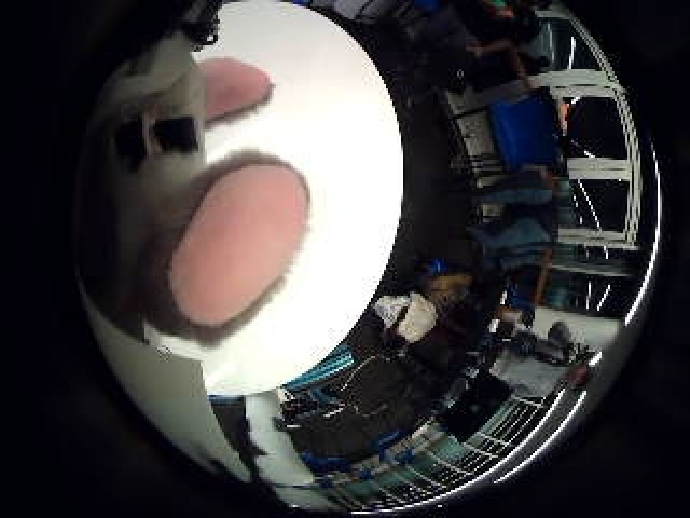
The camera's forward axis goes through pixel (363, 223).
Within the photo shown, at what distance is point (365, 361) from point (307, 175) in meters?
1.759

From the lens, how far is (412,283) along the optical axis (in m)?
1.195

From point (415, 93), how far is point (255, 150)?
1866 mm

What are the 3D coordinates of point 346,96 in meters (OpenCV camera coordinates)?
(-0.043, -0.258, 0.281)

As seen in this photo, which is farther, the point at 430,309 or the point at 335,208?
the point at 430,309

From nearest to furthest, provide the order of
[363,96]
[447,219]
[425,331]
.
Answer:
1. [363,96]
2. [425,331]
3. [447,219]

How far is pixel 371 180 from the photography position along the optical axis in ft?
1.055

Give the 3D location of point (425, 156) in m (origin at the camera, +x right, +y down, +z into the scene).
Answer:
(0.583, -0.637, 1.480)

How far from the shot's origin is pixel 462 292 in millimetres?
1156

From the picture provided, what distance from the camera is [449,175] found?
1675 mm

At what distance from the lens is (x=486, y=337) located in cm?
66.3

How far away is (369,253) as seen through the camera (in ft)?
1.079

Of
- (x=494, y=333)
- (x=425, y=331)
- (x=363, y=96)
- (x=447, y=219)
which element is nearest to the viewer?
(x=363, y=96)

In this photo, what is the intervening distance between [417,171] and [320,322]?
142.8 centimetres

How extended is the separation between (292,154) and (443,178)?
5.576 feet

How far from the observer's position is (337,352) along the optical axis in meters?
0.381

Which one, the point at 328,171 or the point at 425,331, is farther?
the point at 425,331

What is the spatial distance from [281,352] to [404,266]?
1.252 meters

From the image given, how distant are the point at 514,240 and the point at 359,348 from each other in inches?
59.08

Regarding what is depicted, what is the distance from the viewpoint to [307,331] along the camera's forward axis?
0.269 m

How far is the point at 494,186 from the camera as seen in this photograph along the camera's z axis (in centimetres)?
97.8

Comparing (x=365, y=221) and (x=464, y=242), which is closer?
(x=365, y=221)

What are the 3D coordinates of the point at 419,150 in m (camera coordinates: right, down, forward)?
(0.505, -0.680, 1.436)
